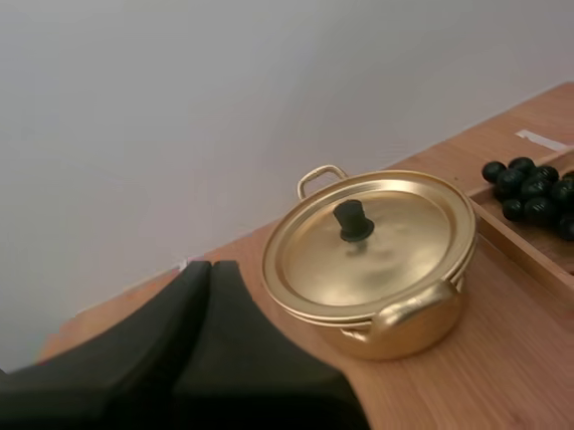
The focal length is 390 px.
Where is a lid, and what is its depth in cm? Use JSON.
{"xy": [345, 258], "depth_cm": 29.5}
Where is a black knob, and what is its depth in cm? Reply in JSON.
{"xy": [358, 228], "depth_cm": 29.8}
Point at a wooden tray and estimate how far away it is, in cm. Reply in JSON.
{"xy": [535, 248], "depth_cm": 28.6}
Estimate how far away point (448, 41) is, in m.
0.46
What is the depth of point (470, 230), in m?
0.26
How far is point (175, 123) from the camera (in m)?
0.46
